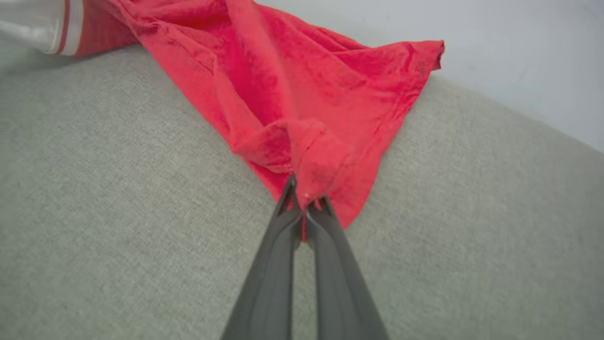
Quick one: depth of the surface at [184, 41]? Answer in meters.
0.212 meters.

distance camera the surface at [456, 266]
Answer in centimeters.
15.3 centimeters.

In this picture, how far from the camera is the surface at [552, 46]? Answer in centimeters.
30.7 centimeters.

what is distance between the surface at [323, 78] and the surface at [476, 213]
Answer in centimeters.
17.3 centimeters.

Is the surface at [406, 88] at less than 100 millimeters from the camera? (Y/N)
N.

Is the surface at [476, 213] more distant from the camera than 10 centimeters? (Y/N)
Y.

